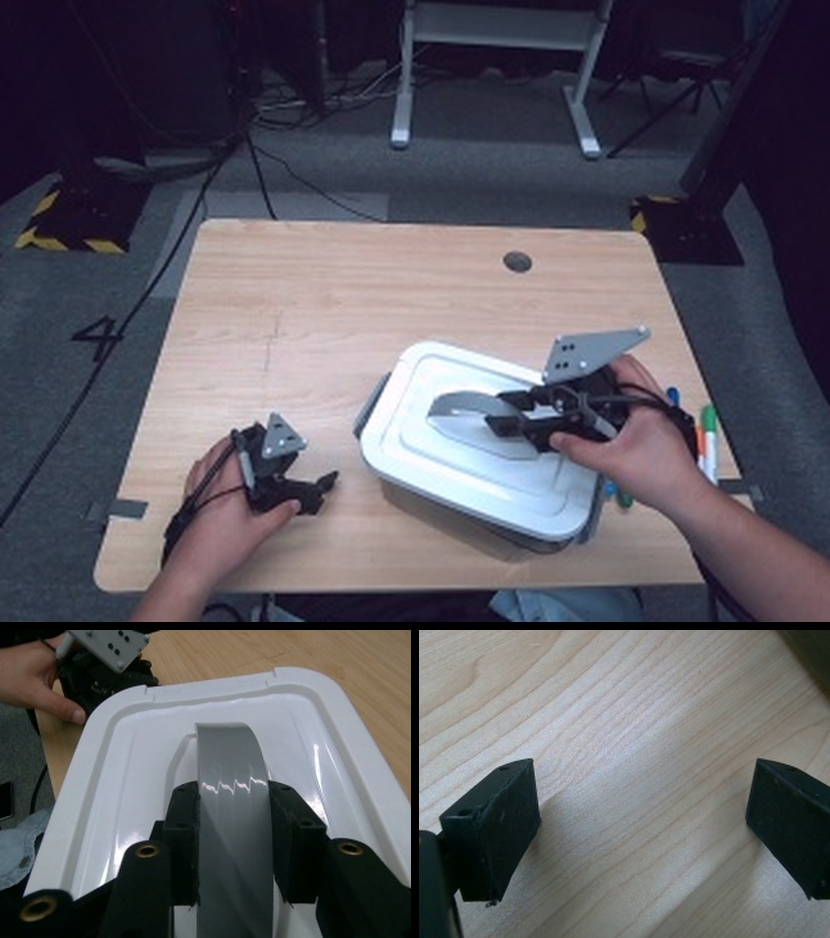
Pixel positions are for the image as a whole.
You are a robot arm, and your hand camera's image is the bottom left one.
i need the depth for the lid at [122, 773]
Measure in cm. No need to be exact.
23 cm
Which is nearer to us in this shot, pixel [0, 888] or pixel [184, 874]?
pixel [184, 874]
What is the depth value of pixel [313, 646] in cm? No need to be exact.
44 cm
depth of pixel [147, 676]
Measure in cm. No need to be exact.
33 cm
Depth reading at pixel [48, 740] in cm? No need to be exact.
36 cm
